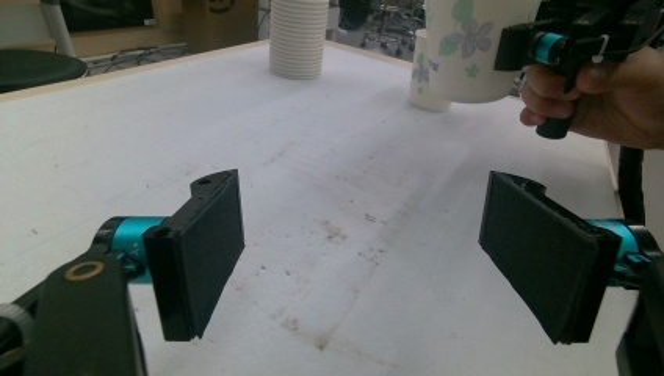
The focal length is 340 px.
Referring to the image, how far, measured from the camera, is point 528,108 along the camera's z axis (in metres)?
0.279

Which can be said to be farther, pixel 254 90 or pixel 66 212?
pixel 254 90

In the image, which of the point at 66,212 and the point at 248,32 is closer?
the point at 66,212

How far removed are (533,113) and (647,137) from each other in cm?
8.6

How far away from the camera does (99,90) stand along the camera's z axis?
0.351 m

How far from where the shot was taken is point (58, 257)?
0.589ft

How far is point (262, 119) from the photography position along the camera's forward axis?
0.340m

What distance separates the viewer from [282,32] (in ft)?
1.366

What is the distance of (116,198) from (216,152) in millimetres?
83

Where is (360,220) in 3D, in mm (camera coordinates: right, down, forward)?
(20, 22, 234)

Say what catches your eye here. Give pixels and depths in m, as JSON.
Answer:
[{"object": "held cup", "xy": [476, 47], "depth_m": 0.194}]

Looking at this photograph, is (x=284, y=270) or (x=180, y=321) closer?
(x=180, y=321)

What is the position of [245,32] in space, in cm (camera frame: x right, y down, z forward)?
(-63.0, -112.5, 244.5)

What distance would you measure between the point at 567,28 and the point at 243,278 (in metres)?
0.235

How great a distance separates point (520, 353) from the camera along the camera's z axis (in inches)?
6.56

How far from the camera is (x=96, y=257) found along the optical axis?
0.064 meters

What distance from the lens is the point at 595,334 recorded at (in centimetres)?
18.1

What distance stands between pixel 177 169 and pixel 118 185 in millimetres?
40
